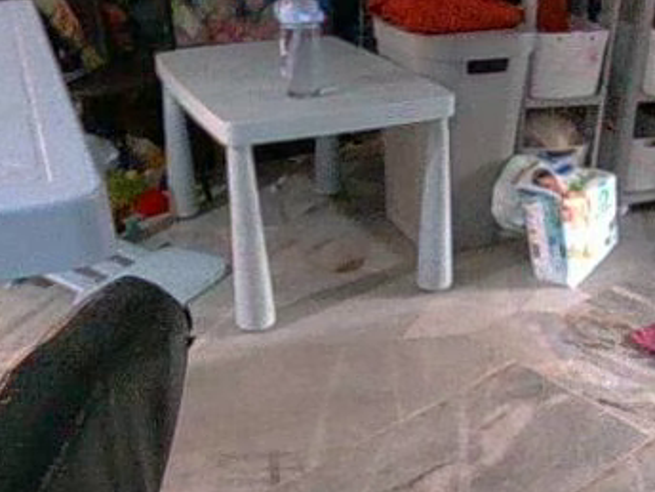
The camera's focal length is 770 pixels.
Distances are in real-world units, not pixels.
The estimated distance from point (x=168, y=393) to point (x=608, y=471) is 1.3 metres.
The estimated distance from point (x=471, y=412) to point (x=353, y=481) is 0.3 metres.
The estimated distance from point (x=566, y=447) to point (x=374, y=426) is 0.3 metres.
In this image, the depth of point (x=535, y=433) is roughly 1.3 metres.
The distance from the camera to point (x=608, y=471) is 1.2 metres.
